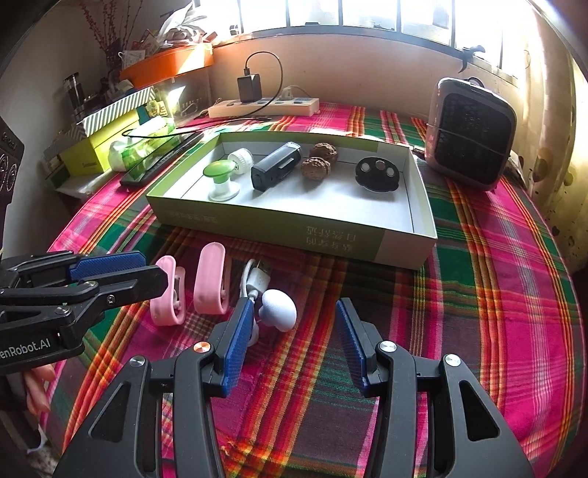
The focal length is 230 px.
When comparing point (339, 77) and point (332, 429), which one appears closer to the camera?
point (332, 429)

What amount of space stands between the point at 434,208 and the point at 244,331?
0.693 feet

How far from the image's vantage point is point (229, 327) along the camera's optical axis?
0.091 m

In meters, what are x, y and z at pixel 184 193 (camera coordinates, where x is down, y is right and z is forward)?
(-0.059, -0.121, 0.228)

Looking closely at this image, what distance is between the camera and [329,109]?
434mm

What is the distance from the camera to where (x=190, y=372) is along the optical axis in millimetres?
62

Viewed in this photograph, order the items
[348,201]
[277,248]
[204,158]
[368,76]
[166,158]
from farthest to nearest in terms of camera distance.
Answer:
[368,76] → [166,158] → [204,158] → [348,201] → [277,248]

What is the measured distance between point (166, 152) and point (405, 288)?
0.393 m

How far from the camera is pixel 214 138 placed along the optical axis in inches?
10.05

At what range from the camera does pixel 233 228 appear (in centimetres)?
17.3

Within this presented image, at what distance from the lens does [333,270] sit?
0.158 metres

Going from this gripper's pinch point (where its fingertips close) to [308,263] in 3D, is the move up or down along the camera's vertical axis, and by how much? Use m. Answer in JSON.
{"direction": "up", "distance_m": 0.024}

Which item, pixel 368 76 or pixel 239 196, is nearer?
pixel 239 196

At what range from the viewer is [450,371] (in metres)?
0.056

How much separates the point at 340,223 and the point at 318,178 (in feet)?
0.315

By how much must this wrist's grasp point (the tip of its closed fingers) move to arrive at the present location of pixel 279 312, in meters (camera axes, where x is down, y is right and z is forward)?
(0.000, -0.008, -0.008)

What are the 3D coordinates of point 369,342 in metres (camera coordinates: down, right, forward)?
(0.038, 0.030, 0.080)

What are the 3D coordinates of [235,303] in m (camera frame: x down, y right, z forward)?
(0.038, -0.038, 0.146)

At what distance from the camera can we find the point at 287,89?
405mm

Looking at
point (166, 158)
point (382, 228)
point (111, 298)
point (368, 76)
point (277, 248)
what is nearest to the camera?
point (111, 298)

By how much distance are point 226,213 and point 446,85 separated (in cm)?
27.9

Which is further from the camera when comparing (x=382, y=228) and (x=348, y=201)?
(x=348, y=201)

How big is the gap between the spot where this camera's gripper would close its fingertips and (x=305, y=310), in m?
0.013

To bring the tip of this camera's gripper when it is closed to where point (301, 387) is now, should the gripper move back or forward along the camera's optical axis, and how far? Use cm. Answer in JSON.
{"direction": "back", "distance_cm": 2.1}

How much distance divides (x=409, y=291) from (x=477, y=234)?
0.117 meters

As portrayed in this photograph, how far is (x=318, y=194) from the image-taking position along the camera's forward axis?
21.4 centimetres

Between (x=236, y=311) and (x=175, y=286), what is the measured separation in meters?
0.071
